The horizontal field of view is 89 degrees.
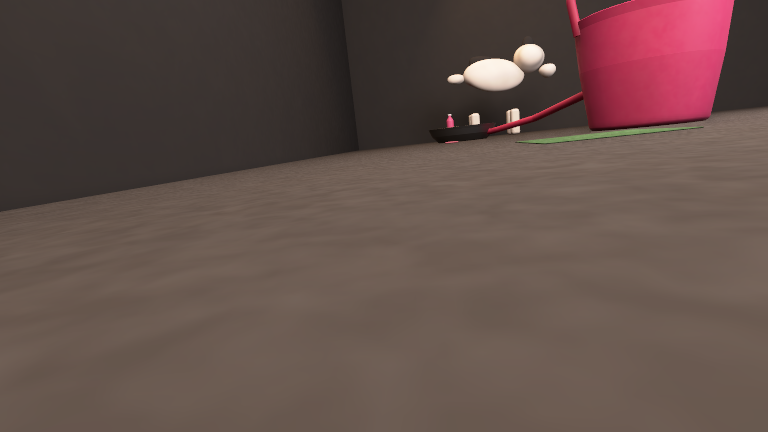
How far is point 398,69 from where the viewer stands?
5071 mm

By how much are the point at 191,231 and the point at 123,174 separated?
3.695 feet

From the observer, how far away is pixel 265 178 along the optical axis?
3.435 feet

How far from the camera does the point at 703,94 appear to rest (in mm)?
1739

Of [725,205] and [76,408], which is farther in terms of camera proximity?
[725,205]

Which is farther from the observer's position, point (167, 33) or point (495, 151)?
point (167, 33)

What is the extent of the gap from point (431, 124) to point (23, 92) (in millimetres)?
4549

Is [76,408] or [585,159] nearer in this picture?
[76,408]

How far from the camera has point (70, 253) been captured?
30.7cm

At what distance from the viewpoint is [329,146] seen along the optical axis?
3798 mm

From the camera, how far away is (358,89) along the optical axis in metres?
5.178

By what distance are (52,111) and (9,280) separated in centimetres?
106.3

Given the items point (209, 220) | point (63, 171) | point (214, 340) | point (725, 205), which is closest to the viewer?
point (214, 340)

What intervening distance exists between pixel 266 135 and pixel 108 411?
241.2 cm

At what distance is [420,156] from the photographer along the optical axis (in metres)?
1.344

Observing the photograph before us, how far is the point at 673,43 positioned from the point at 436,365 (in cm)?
212.7

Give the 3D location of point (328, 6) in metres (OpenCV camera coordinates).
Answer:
(-0.602, -2.273, 4.253)

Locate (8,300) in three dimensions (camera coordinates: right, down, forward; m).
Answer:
(-0.192, 0.043, 0.201)

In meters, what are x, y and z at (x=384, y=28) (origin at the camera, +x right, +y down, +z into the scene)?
(0.006, -2.389, 4.994)

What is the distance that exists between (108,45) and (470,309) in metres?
1.527

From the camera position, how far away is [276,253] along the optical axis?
236mm

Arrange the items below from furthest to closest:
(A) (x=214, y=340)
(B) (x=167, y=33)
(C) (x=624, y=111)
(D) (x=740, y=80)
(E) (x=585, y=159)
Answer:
(D) (x=740, y=80) → (C) (x=624, y=111) → (B) (x=167, y=33) → (E) (x=585, y=159) → (A) (x=214, y=340)

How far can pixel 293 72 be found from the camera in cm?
294.1
